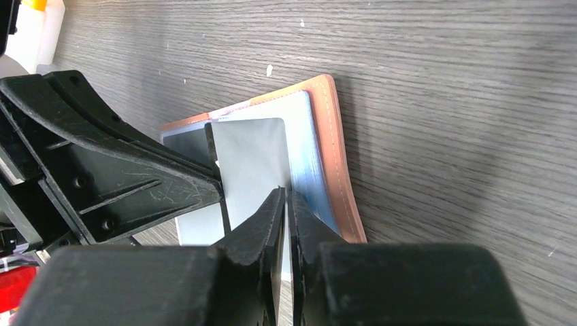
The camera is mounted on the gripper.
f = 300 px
Prompt: What's the 3D distance the surface at 480,39 to the surface at 73,176?
[A] 0.202 m
[B] 0.376 m
Response: A

Prompt: camera to the surface at 187,114 distance pls
[A] 0.211 m
[B] 0.311 m
[C] 0.143 m
[D] 0.097 m
Response: A

Prompt: I need to know which is nearer the camera, the surface at 108,225 or the surface at 480,39.
[A] the surface at 480,39
[B] the surface at 108,225
Response: A

Prompt: Please compare the surface at 154,206 and the surface at 440,157 and say which is nearer to the camera.
[A] the surface at 440,157
[B] the surface at 154,206
Response: A

Prompt: Depth estimate for the surface at 73,176, please.
[A] 0.097 m
[B] 0.163 m
[C] 0.275 m
[D] 0.465 m
Response: B

Prompt: how far away is the surface at 62,87 from the surface at 440,157
[A] 0.117 m
[B] 0.199 m
Response: B

Prompt: Tell me the distance between the surface at 108,225 and the surface at 187,114.
[A] 0.088 m
[B] 0.425 m
[C] 0.252 m
[D] 0.149 m
Response: A

